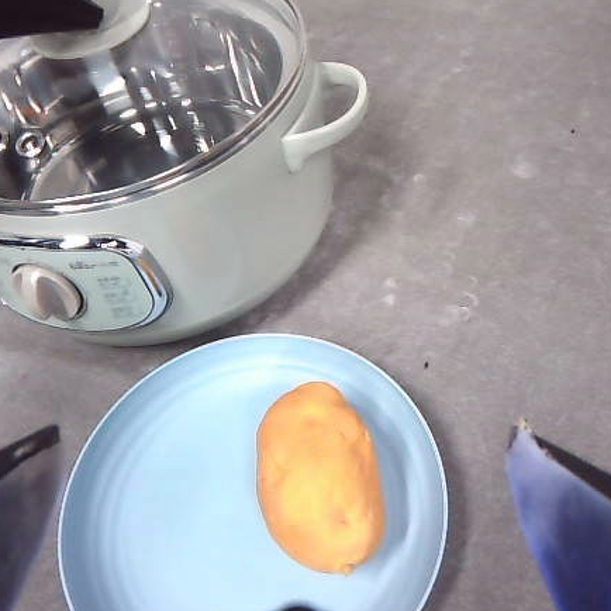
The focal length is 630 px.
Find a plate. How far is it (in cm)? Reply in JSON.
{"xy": [172, 565], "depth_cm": 33.1}
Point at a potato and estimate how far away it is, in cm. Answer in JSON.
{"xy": [320, 473], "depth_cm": 29.1}
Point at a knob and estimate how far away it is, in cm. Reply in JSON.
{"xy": [47, 293], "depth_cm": 34.8}
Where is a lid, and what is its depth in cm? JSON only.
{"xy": [28, 128], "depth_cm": 44.6}
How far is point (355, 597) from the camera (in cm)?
30.8
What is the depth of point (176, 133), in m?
0.494
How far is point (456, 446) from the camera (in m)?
0.350
